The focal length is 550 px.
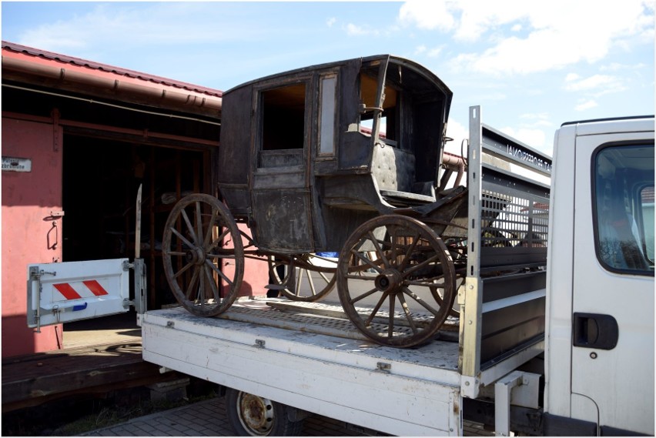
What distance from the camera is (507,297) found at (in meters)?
3.31

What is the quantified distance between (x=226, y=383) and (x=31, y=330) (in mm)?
2602

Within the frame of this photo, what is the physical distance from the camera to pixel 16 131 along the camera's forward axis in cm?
548

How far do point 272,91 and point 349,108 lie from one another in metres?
0.97

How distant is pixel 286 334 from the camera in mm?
3936

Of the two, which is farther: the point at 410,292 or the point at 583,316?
the point at 410,292

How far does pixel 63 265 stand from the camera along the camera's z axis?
4582 mm

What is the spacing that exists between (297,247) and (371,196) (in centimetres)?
82

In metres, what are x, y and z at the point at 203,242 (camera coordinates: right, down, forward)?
(-1.16, 0.22, 5.09)

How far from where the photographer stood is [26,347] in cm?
539

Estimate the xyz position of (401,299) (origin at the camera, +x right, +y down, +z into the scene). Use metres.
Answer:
(0.51, 0.55, 3.76)

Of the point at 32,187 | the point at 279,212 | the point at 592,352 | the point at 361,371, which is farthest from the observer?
the point at 32,187

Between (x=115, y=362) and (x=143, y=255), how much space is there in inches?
165

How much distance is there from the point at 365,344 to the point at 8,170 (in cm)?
410

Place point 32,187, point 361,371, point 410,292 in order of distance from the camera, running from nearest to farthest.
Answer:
point 361,371 → point 410,292 → point 32,187

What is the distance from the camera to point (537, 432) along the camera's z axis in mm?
2803

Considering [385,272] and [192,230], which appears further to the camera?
[192,230]

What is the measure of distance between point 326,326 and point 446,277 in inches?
43.3

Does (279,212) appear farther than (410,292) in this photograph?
Yes

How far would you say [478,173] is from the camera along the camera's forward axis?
2.93 m

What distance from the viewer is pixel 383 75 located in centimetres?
395

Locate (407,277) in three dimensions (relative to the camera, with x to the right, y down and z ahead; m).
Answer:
(0.55, 0.40, 3.75)

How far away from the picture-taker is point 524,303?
3512 millimetres
